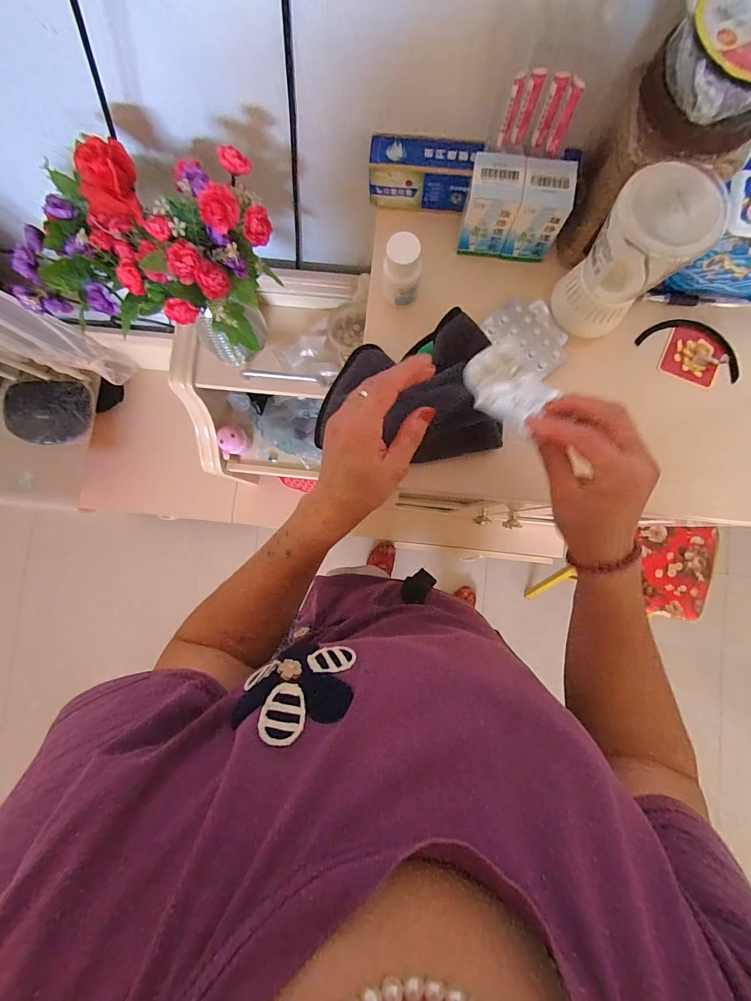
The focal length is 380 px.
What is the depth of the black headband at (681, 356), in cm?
40.0
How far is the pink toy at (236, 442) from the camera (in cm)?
75.1
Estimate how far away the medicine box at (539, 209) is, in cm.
37.4
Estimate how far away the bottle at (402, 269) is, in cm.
38.3
